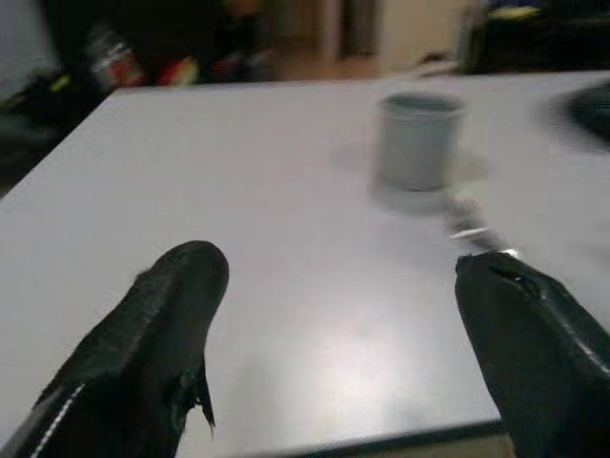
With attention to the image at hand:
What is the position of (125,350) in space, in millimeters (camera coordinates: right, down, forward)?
(-28, 18, 59)

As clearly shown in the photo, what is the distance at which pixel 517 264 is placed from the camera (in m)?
0.082

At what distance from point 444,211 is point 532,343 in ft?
1.032

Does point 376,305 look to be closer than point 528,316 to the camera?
No

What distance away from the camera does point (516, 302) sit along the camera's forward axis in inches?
2.94

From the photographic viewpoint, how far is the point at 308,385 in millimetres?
220

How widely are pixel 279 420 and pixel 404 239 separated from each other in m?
0.187

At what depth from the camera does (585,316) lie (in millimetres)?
68

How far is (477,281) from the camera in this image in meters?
0.090

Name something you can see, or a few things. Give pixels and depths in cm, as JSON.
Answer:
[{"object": "mug", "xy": [416, 138], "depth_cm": 36.2}]

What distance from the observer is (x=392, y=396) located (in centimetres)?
21.5

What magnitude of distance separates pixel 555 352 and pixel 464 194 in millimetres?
356

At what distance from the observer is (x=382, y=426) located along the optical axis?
0.663ft

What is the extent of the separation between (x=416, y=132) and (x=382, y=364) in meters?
0.219

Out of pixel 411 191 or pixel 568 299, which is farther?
pixel 411 191

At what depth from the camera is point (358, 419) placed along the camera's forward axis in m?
0.205

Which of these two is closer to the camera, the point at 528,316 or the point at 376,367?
the point at 528,316

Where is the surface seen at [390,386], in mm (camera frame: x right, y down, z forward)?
(44, 89, 220)
